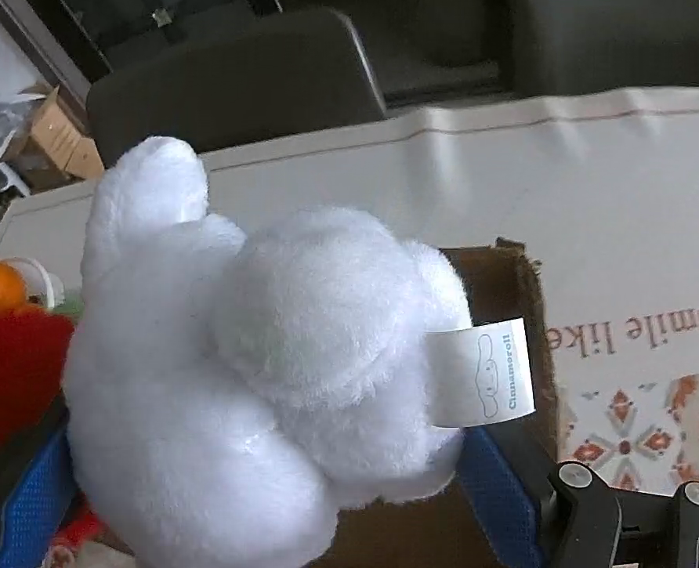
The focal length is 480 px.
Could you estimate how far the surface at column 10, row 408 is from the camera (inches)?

4.1

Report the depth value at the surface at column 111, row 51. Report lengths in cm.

137.1

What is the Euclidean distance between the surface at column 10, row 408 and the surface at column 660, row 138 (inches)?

20.2

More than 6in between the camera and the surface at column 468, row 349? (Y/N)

N

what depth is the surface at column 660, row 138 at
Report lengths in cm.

38.3

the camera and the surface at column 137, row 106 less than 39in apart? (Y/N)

Y

